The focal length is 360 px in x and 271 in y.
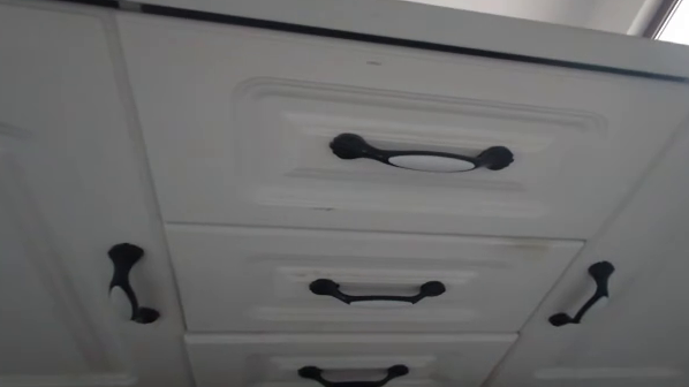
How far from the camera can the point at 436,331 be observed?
1.445 feet

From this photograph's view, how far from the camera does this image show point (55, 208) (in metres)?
0.309

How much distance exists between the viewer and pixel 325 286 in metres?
0.366

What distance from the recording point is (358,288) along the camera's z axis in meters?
0.378

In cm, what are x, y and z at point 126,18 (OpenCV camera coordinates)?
(-12.1, -13.1, 20.9)

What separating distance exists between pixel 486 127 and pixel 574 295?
12.32 inches

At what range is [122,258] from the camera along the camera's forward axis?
1.105 feet

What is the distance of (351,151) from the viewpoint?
248 millimetres

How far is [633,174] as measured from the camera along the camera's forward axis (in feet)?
0.922

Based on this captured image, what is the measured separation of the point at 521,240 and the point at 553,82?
0.660 ft

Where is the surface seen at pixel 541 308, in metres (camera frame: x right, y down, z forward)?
(0.237, 0.183, 0.414)

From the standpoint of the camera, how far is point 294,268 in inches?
14.01

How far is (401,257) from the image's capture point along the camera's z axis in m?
0.351

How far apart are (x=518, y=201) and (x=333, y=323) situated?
276 millimetres

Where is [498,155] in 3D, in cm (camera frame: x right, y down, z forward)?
(11.8, -3.8, 25.7)
